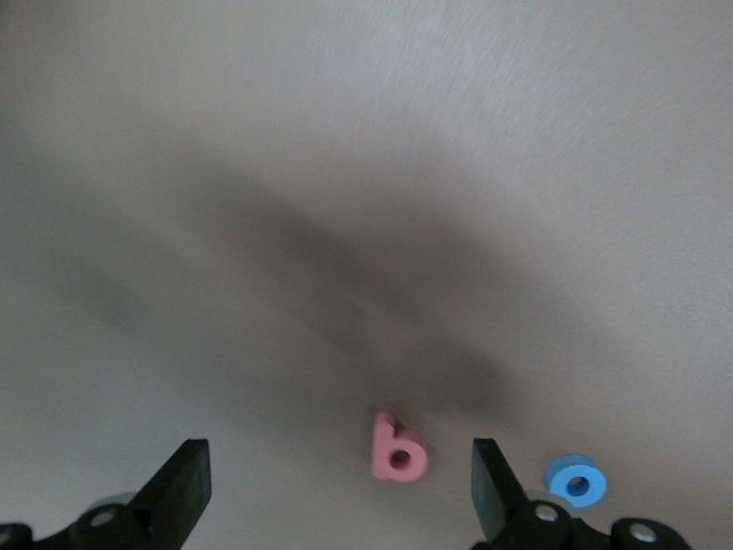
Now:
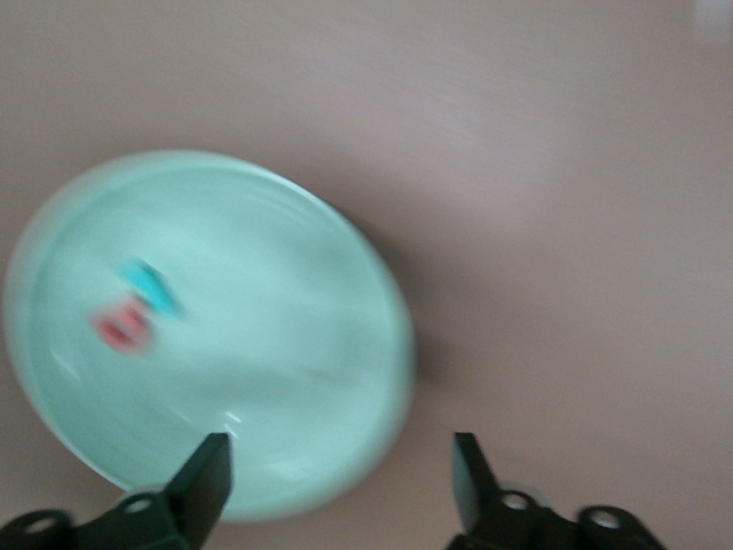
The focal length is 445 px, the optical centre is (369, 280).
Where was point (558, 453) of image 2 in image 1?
[297, 149]
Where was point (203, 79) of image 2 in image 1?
out of view
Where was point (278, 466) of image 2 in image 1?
out of view
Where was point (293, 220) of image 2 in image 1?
out of view
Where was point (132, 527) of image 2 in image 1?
on the gripper
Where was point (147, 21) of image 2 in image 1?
out of view
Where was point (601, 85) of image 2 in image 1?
out of view
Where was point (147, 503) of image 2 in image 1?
on the gripper
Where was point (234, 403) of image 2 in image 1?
out of view
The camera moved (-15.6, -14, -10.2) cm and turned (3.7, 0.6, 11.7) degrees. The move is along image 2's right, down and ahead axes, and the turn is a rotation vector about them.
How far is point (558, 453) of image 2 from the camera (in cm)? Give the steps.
In image 1: (297, 149)
Lens distortion: small
Corrected for the turn = (297, 149) rotated by (-3.7, -0.6, -11.7) degrees = (272, 197)
Shift in x = 272 - 558 = -286 px
Pixels from centre = 272 - 369 = -97 px
Depth = (focal length * move right - pixels from centre * move ahead) / shift = (445 * (-15.6) - (-97) * (-10.2)) / (-286) = (-6942 - 989.4) / (-286) = -7931.4 / (-286) = 27.7 cm
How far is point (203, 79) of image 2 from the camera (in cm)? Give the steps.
In image 1: out of view, so can't triangulate
Depth by eye ~ 21.9 cm
